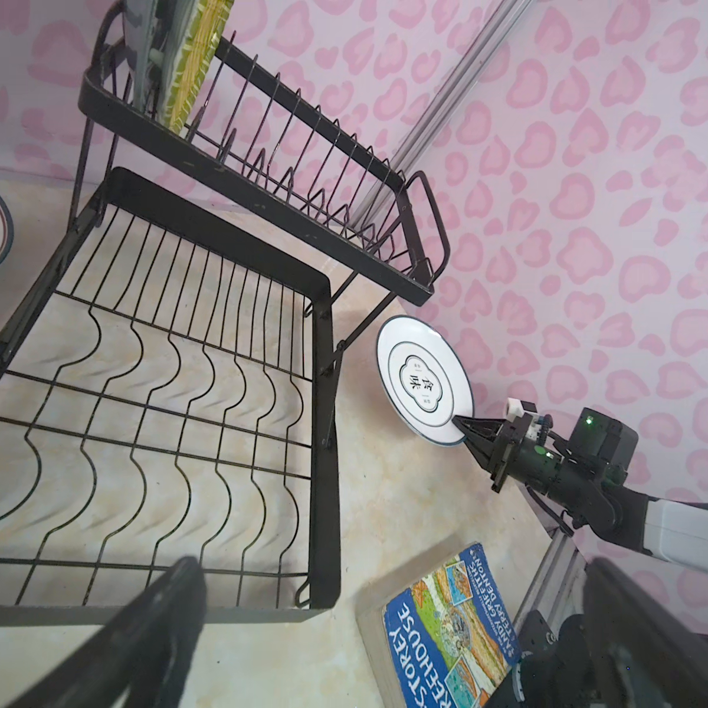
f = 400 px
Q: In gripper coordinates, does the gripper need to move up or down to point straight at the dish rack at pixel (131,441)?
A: It's down in the gripper's frame.
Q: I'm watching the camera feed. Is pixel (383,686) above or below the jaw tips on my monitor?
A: Pixel (383,686) appears below the jaw tips in the photo.
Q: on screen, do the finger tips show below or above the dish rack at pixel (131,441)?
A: In the image, the finger tips are below the dish rack at pixel (131,441).
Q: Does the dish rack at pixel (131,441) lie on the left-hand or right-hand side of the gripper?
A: The dish rack at pixel (131,441)? left.
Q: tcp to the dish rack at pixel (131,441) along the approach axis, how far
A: 22.4 cm more.
